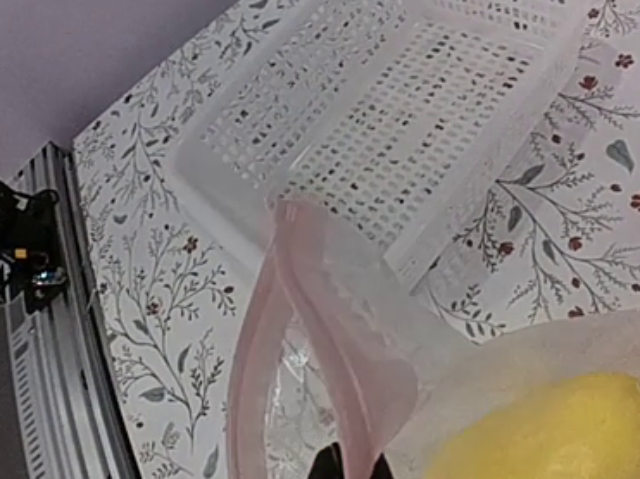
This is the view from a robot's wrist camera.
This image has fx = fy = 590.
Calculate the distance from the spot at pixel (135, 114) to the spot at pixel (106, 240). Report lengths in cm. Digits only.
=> 20.3
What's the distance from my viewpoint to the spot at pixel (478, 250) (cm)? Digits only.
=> 44.3
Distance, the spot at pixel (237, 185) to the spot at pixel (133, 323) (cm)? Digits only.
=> 18.6
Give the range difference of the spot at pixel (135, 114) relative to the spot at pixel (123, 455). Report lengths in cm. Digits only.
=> 26.5
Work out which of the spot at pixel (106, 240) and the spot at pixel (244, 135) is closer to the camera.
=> spot at pixel (244, 135)
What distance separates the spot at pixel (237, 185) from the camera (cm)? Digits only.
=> 54.4
